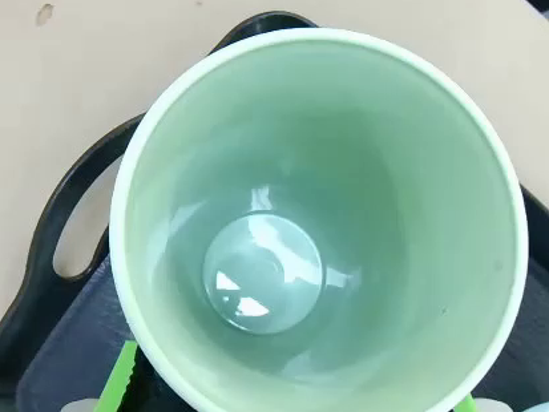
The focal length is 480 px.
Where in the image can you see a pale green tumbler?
[313,238]

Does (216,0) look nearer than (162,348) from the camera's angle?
No

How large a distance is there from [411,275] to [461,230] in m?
0.023

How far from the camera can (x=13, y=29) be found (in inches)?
10.24

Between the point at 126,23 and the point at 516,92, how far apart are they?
0.847 ft

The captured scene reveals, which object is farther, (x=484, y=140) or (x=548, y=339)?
(x=548, y=339)

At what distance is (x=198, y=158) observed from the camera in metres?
0.126

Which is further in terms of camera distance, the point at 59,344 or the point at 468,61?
the point at 468,61

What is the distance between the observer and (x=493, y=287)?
0.329 ft

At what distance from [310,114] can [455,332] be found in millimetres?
67

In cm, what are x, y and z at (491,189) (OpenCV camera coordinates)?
(5.0, -0.4, 10.3)

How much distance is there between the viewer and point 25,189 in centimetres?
24.4

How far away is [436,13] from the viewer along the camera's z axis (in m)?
0.299

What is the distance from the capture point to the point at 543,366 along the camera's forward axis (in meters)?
0.263

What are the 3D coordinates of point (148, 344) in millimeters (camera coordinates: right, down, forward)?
(-23, 25, 82)

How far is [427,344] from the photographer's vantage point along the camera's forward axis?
10.8 centimetres

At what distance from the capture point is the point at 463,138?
10.6 centimetres
